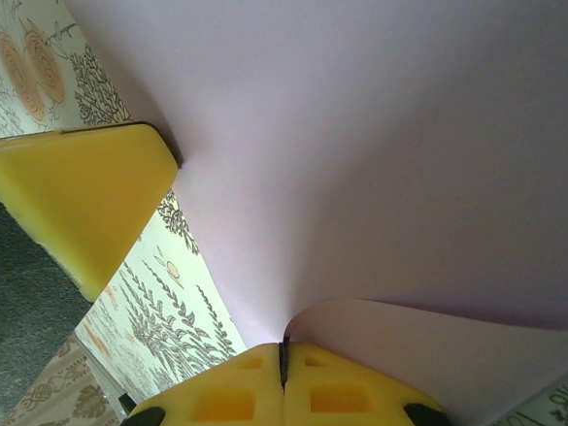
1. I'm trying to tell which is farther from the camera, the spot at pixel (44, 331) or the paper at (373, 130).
The spot at pixel (44, 331) is further.
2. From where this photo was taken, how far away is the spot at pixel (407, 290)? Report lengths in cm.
Looks like 6.5 cm.
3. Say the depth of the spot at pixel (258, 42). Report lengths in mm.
It's roughly 64 mm from the lens.
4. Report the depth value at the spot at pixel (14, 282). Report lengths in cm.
Around 7.1 cm.
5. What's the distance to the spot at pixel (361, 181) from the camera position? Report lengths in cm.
The camera is 6.2 cm from the spot at pixel (361, 181).
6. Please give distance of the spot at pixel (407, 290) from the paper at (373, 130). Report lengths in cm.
It comes to 2.8 cm.
